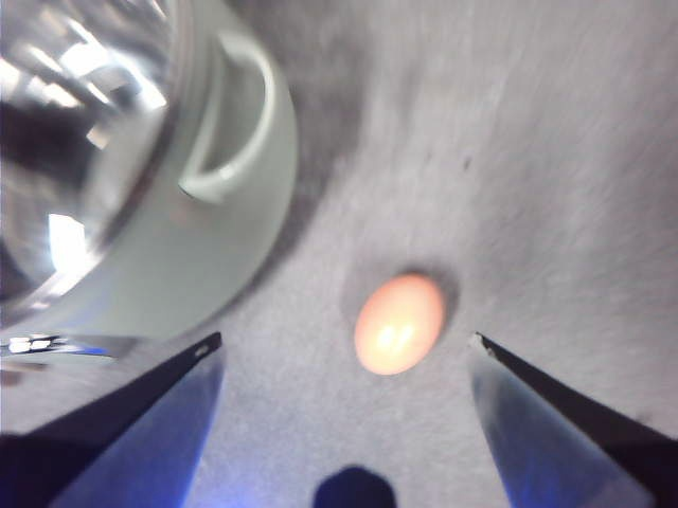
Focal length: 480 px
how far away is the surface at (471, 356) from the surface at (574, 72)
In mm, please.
Estimated: 245 millimetres.
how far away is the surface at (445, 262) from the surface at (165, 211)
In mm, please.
Estimated: 161 millimetres.
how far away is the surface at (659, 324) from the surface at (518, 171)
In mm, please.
Estimated: 110 millimetres.
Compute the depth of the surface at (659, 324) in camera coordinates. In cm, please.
24.8 centimetres from the camera.
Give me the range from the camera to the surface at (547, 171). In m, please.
About 0.277 metres.
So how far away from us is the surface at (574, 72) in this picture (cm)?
Roughly 28.2 centimetres.
